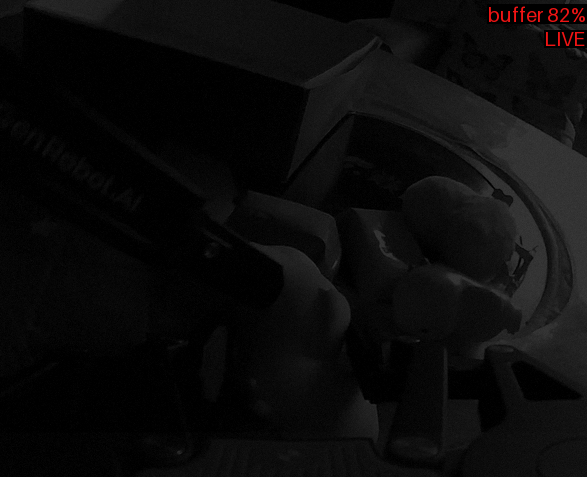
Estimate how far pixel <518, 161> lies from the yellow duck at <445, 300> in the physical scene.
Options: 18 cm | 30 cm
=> 30 cm
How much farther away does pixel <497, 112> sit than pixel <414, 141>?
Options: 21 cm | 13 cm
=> 13 cm
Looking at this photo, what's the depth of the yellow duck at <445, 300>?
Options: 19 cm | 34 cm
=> 19 cm
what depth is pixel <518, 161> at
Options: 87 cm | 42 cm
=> 42 cm
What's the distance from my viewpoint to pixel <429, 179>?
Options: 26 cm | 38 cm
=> 26 cm
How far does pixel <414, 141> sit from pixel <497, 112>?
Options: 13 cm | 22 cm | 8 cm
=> 22 cm
